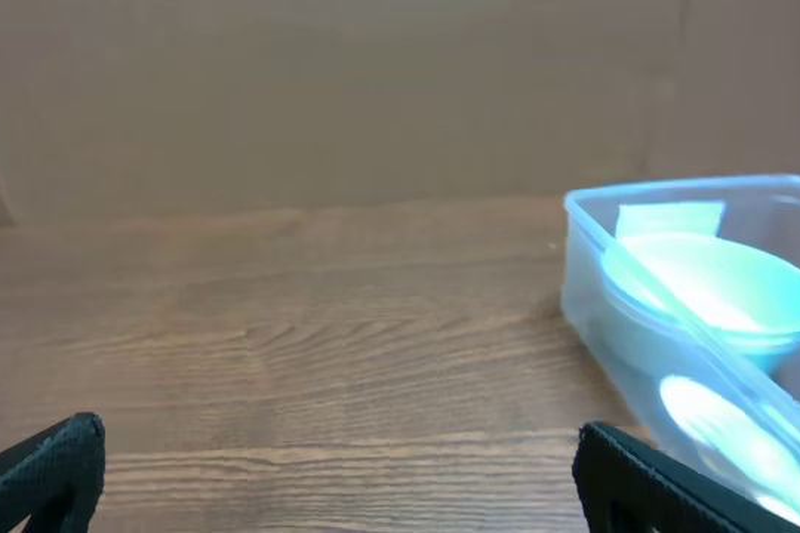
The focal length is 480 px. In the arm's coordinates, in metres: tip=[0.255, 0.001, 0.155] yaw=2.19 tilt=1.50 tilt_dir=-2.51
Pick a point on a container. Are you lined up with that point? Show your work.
Container: at (708, 228)
Going straight down, the gripper lands: below the image
Gap right in the image: about 0.278 m
Gap up in the image: about 0.271 m
Image right, in the arm's axes = (cos(yaw), sin(yaw)) = (cos(2.19), sin(2.19)) = (-0.580, 0.814)
Image up, in the arm's axes = (-sin(yaw), cos(yaw)) = (-0.814, -0.580)
Move = gap right * image right + gap up * image up = 0.278 * (-0.580, 0.814) + 0.271 * (-0.814, -0.580) = (-0.382, 0.069) m
Goal = tip + move = (0.255, 0.001) + (-0.382, 0.069) = (-0.127, 0.070) m
Length of the move = sqrt((-0.382)^2 + 0.069^2) = 0.388 m
Lined up (within 0.02 m)? 0.388 >= 0.02, so no
